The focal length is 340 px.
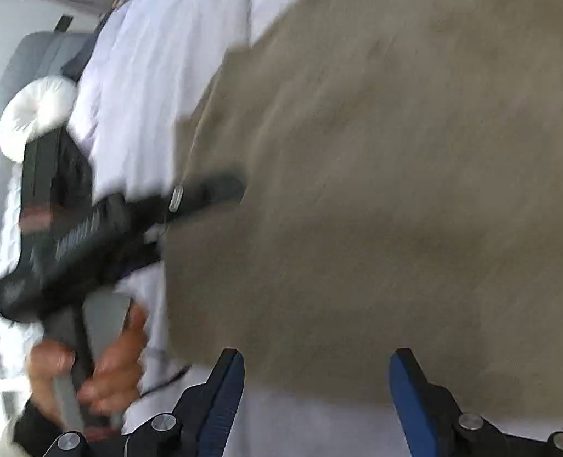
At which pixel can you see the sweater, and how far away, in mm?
(487, 171), 115 mm

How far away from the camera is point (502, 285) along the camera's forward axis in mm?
105

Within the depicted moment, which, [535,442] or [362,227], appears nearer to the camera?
[535,442]

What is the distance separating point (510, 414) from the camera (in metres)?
0.090

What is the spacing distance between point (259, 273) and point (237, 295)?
0.025 meters

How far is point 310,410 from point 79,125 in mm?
1137

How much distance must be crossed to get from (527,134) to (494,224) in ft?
0.132

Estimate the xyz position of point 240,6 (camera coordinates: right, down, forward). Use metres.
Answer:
(-0.045, -0.220, 0.278)

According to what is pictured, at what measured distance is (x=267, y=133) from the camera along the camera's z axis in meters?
0.216

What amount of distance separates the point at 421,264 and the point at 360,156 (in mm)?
62

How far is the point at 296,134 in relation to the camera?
19.6 cm

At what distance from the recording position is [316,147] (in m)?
0.184

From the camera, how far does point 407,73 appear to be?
14.8 centimetres

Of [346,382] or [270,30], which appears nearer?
[346,382]

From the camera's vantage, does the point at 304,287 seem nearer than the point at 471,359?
No

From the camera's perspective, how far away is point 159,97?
379mm

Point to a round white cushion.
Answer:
(34, 114)

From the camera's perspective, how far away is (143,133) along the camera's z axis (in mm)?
402

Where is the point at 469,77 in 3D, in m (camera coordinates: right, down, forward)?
(0.082, -0.071, 0.124)
